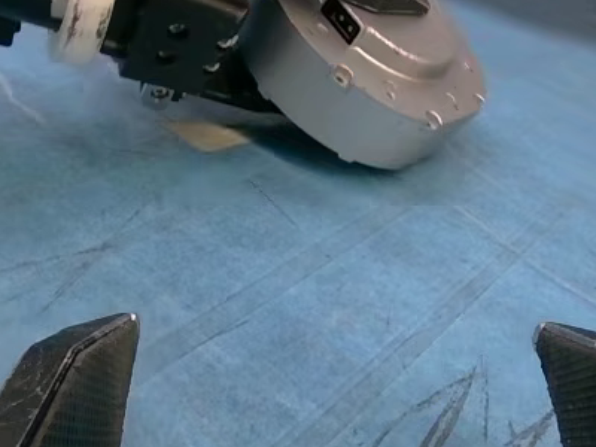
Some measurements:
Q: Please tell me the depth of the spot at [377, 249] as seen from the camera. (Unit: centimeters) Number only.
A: 18.1
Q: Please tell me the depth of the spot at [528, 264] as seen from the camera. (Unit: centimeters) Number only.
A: 18.8
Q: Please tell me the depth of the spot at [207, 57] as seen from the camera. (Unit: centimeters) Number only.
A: 19.2
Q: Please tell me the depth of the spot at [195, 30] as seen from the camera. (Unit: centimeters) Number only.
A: 17.9
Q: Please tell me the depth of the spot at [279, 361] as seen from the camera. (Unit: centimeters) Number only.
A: 14.0
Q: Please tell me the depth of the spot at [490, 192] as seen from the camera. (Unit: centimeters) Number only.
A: 21.8
